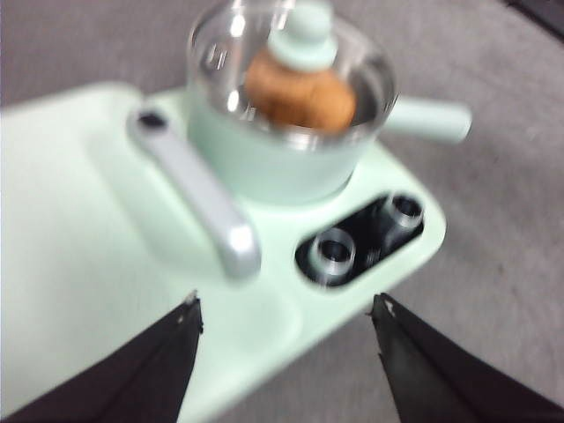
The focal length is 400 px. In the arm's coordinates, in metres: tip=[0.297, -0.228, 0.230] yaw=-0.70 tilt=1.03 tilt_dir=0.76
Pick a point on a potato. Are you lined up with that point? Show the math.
Potato: at (300, 92)
Spot straight below the gripper: (249, 388)
Gap right in the image ≈ 0.019 m
Gap up in the image ≈ 0.191 m
Image right, in the arm's axes = (cos(yaw), sin(yaw)) = (cos(-0.70), sin(-0.70)) = (0.765, -0.644)
Image up, in the arm's axes = (-sin(yaw), cos(yaw)) = (0.644, 0.765)
Move = gap right × image right + gap up × image up = 0.019 × (0.765, -0.644) + 0.191 × (0.644, 0.765) = (0.138, 0.134) m
Goal = tip + move = (0.297, -0.228) + (0.138, 0.134) = (0.435, -0.094) m
Length of the move = √(0.138² + 0.134²) = 0.192 m
Lined up (within 0.02 m)? 0.192 ≥ 0.02, so no
